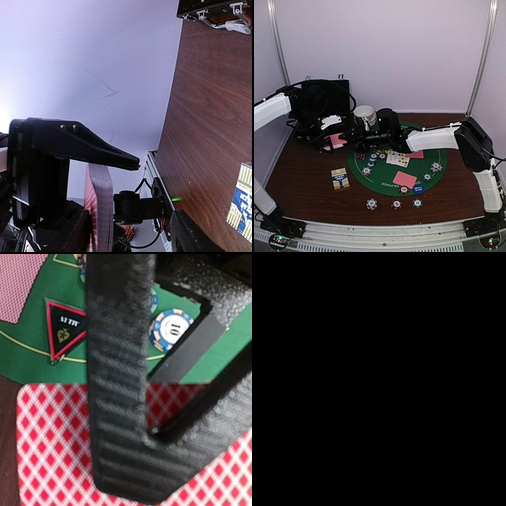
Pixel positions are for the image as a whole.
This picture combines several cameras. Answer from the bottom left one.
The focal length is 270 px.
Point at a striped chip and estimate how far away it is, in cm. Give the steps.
Location: (172, 329)
Endpoints: (152, 346), (182, 310)
Apparent span = √((182 − 152)² + (346 − 310)²) = 47 px
Real span ≈ 4.5 cm
Depth = focal length × real span ÷ apparent span = 270 × 4.5 ÷ 47 = 25.9 cm
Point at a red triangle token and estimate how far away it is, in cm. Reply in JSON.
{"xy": [65, 329], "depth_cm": 23.5}
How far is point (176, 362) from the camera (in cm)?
10.2
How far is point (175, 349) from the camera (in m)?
0.10
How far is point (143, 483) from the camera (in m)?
0.05
